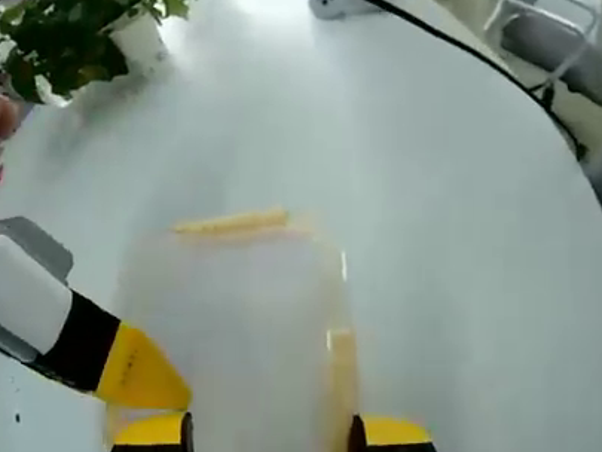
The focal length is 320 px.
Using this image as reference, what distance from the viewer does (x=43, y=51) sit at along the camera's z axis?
1.010ft

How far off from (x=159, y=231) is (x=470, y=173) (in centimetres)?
27.6

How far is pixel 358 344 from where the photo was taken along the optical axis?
0.184 metres

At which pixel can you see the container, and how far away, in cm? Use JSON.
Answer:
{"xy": [246, 357], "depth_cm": 19.5}

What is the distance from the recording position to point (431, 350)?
17.2 cm

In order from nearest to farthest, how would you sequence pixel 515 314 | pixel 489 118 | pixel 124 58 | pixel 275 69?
pixel 515 314, pixel 489 118, pixel 275 69, pixel 124 58

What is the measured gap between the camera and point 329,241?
0.227 metres

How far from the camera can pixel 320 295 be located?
0.207 meters

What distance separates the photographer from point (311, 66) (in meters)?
0.358

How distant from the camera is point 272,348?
7.65 inches

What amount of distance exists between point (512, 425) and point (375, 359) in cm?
10.5

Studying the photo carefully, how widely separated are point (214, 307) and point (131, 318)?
3.20 inches

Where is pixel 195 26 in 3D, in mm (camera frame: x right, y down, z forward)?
(-218, -463, 582)

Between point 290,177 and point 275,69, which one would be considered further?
point 275,69

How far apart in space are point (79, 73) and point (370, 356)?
57.9cm

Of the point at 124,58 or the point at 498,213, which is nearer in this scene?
the point at 498,213

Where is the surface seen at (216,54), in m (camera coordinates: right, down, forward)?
(-0.127, -0.285, 0.448)

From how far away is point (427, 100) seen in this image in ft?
0.933
